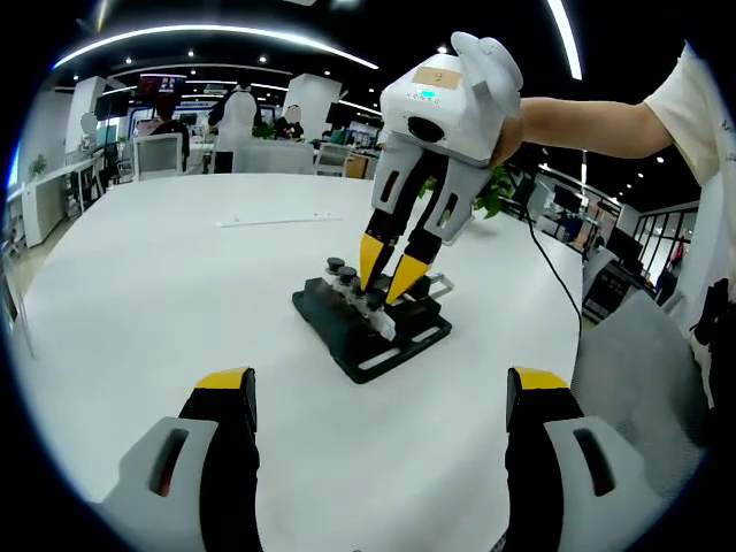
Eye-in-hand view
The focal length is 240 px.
Prompt: Farther one, the spot at (253, 247) or the spot at (357, 475)?
Response: The spot at (253, 247).

Prompt: Farther one, the spot at (565, 236) or the spot at (267, 365)?
Response: The spot at (565, 236).

Prompt: Farther one, the spot at (308, 465) or the spot at (406, 181)?
Response: The spot at (406, 181).

Prompt: What depth would a depth sensor at the camera report for the spot at (311, 266)? I need it in inches.
Response: 14.1 in.

